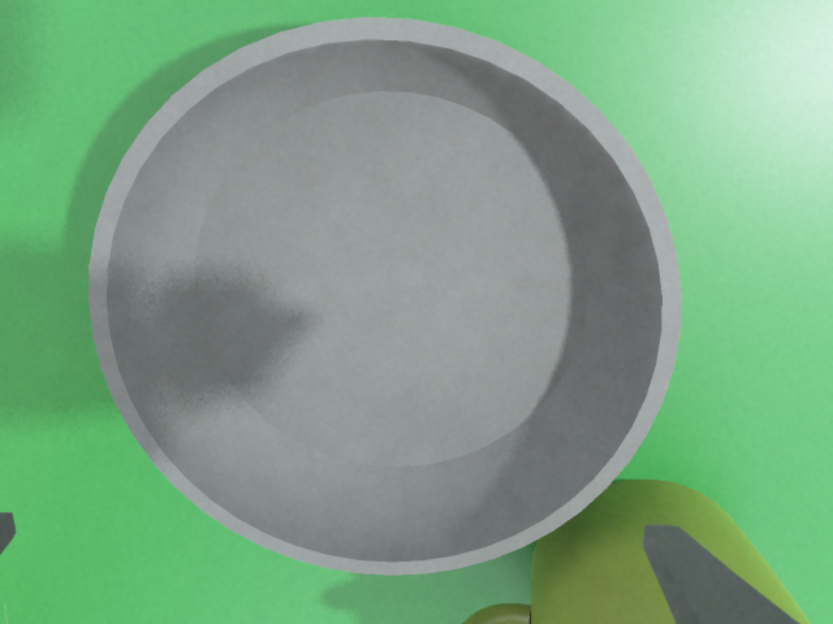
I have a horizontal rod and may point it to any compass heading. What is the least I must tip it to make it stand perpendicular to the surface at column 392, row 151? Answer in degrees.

90°.

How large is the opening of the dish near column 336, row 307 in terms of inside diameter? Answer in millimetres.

140 mm.

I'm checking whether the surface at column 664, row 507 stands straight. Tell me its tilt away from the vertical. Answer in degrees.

5°.

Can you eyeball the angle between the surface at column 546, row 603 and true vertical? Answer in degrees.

3°.

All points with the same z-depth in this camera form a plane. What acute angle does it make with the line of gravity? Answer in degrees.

70°.

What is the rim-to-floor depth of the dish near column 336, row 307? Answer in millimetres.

30 mm.

